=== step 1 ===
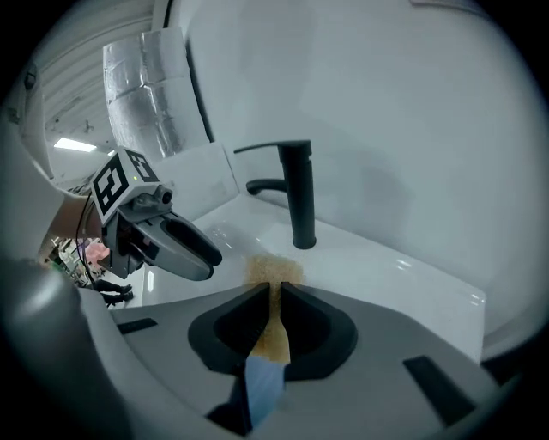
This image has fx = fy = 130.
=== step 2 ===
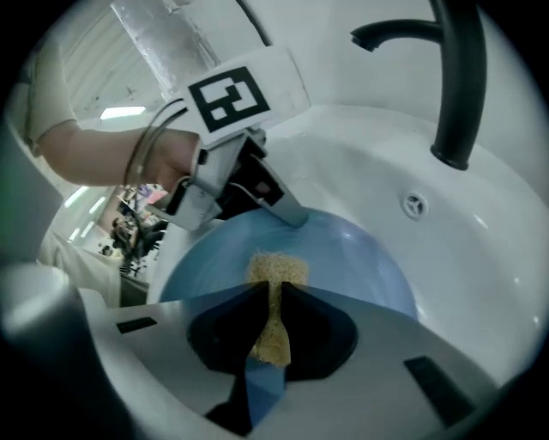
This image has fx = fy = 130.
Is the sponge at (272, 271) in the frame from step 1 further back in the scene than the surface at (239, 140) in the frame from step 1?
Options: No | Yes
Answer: No
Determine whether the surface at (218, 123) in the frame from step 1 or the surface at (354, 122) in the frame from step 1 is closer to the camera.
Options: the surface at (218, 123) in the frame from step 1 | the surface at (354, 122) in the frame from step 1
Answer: the surface at (354, 122) in the frame from step 1
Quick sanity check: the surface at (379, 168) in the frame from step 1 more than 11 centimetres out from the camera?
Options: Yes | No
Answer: Yes
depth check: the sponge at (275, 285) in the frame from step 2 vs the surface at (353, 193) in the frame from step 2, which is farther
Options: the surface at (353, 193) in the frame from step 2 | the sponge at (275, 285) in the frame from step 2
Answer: the surface at (353, 193) in the frame from step 2
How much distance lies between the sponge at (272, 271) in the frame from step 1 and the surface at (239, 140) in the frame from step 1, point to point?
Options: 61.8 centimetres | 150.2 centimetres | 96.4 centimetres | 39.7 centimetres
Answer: 39.7 centimetres
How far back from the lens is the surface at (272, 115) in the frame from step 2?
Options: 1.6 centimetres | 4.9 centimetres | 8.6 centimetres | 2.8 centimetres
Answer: 8.6 centimetres
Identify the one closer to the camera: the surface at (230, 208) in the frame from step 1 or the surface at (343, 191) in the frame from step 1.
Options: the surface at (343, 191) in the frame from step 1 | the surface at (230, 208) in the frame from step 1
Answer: the surface at (343, 191) in the frame from step 1
